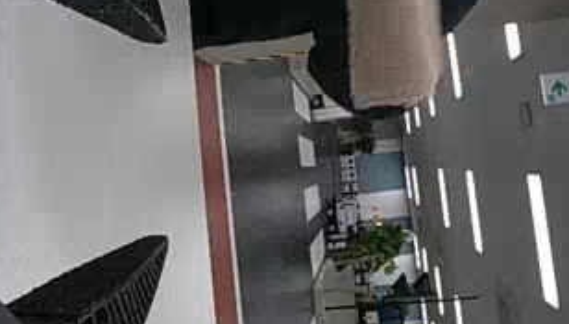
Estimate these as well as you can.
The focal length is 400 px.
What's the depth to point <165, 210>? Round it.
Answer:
0.52 metres.
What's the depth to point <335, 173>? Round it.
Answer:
10.77 metres.
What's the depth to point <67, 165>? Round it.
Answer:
0.37 metres.
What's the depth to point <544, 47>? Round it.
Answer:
3.16 metres.
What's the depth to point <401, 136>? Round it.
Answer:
10.70 metres.
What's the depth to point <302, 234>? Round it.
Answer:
6.11 metres.
